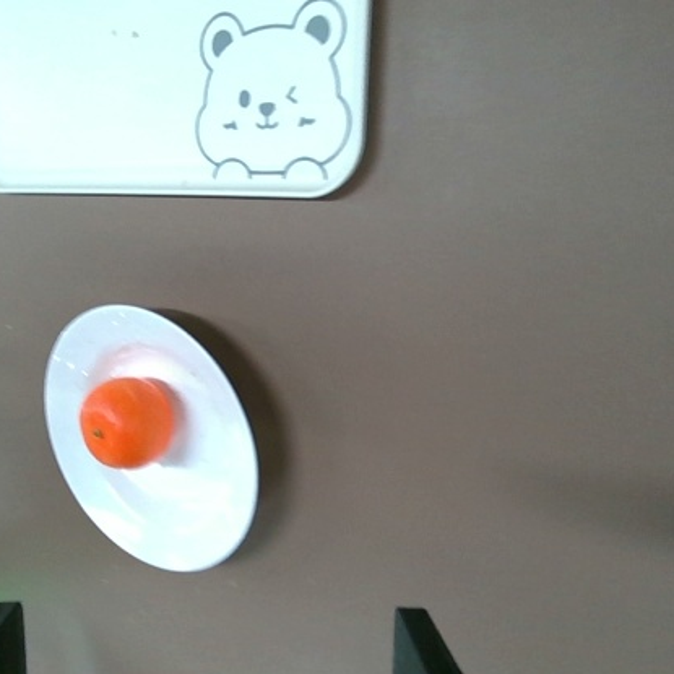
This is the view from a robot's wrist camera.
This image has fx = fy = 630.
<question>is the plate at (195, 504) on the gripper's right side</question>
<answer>No.</answer>
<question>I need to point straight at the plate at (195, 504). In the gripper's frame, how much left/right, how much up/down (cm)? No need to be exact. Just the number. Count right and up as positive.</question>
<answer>-4, -8</answer>
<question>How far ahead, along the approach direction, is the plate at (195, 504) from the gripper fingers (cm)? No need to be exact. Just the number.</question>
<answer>36</answer>
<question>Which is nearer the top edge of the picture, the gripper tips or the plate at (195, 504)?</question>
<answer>The plate at (195, 504).</answer>
